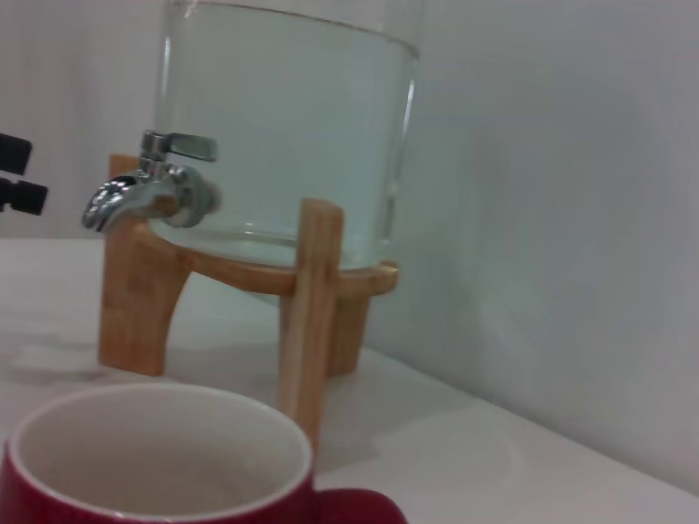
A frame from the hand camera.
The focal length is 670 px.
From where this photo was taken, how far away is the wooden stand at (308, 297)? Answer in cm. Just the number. 33.6
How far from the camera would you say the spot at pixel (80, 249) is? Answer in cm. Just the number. 79.0
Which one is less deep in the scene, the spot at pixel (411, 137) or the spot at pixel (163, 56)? spot at pixel (163, 56)
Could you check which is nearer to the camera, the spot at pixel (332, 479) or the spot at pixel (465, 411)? spot at pixel (332, 479)
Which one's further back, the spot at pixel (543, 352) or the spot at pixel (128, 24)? spot at pixel (128, 24)
